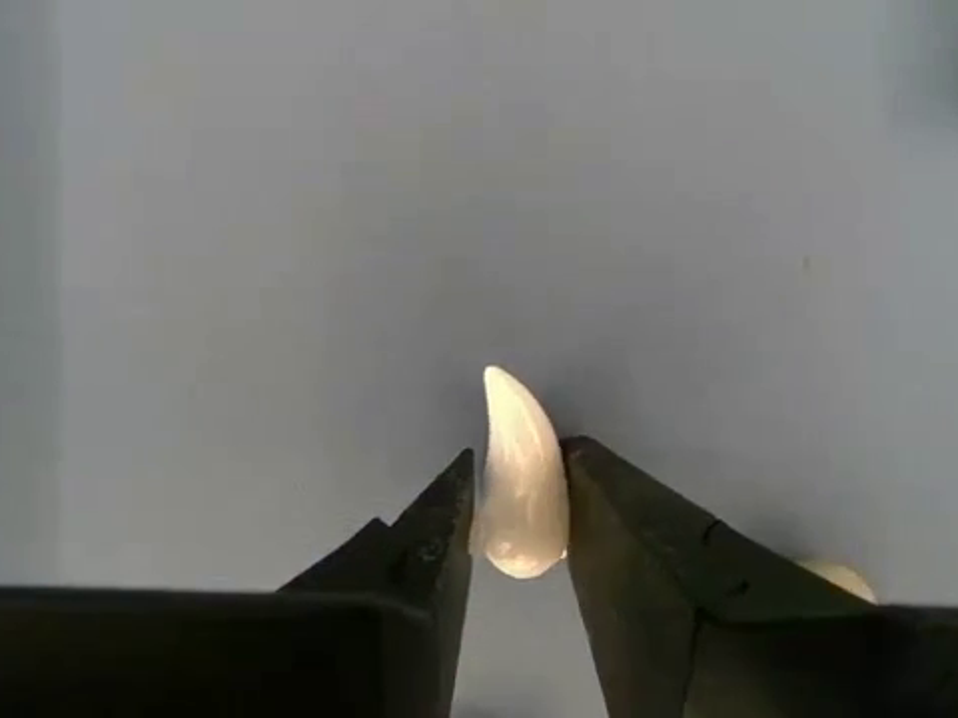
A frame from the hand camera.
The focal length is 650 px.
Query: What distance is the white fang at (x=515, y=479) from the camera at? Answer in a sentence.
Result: Measured from the camera, the white fang at (x=515, y=479) is 95 mm away.
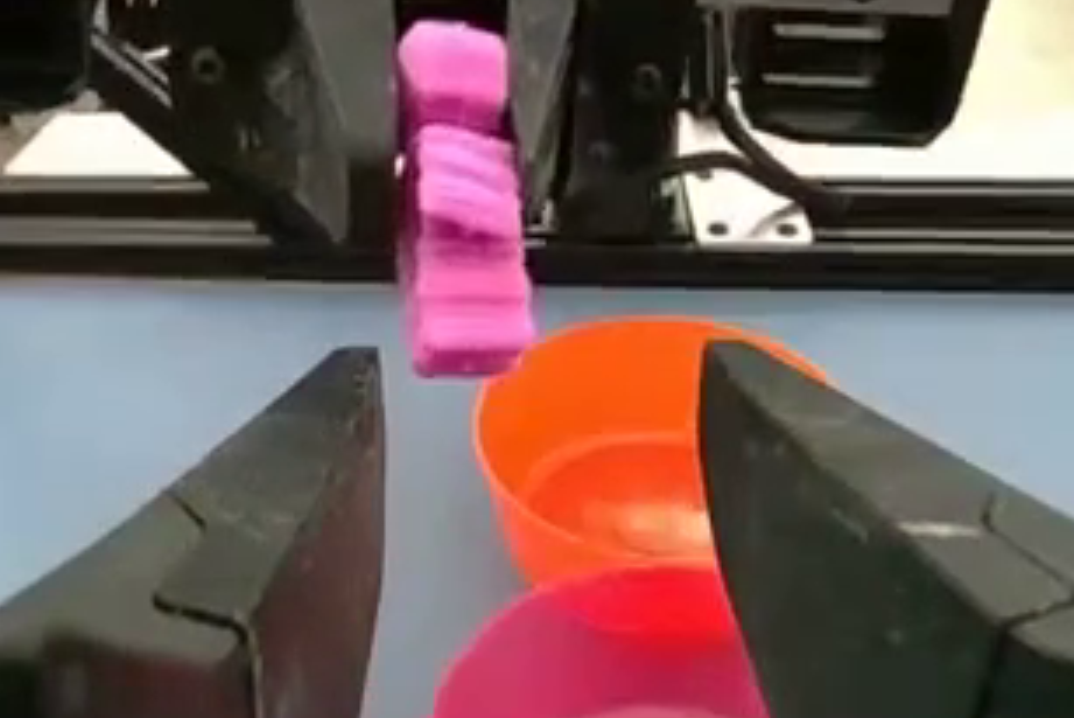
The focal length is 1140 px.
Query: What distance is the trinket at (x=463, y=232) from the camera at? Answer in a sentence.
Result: Measured from the camera, the trinket at (x=463, y=232) is 109 mm away.
